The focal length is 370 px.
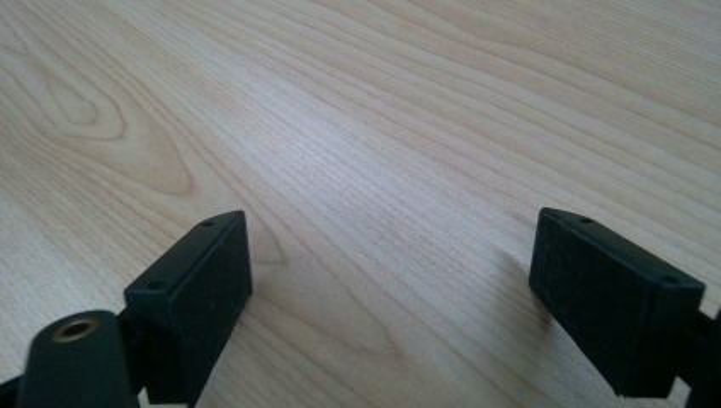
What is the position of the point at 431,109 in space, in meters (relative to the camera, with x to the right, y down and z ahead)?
(0.026, -0.035, 0.136)

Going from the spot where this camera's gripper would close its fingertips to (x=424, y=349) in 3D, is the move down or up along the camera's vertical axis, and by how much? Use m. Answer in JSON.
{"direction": "down", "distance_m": 0.032}

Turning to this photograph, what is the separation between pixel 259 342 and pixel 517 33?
15.7cm

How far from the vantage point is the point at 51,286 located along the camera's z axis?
103mm

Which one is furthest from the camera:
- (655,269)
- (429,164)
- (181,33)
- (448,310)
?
(181,33)

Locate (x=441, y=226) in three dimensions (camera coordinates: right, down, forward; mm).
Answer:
(25, 7, 114)

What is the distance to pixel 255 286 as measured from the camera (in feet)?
0.345

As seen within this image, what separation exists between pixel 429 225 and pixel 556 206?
0.043m

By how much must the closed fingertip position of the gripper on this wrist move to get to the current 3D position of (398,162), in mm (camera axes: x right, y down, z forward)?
(4, -20, 12)

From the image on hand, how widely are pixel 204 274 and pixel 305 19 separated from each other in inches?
5.18

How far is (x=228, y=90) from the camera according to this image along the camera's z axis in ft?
0.457

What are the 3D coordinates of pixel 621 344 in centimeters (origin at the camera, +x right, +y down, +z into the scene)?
(4.5, 2.4, 6.3)

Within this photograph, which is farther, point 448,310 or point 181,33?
point 181,33

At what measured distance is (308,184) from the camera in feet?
0.394

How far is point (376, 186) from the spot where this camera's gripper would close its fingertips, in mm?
15

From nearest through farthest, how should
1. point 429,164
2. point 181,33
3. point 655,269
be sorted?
point 655,269 → point 429,164 → point 181,33

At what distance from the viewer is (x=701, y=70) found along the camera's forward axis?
5.84 inches

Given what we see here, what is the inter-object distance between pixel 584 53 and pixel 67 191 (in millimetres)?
199

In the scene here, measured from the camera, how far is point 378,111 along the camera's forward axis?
0.444 ft

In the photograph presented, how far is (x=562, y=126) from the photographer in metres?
0.134

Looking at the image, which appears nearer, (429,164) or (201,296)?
(201,296)

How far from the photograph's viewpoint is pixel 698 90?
143mm

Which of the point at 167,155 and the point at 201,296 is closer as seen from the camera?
the point at 201,296

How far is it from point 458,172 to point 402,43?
0.215ft

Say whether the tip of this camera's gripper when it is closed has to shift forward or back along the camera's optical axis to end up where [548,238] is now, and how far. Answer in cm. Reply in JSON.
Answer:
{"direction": "back", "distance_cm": 2.9}

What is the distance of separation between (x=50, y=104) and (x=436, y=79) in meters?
0.145

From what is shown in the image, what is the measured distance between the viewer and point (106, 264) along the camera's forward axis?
10.6 cm
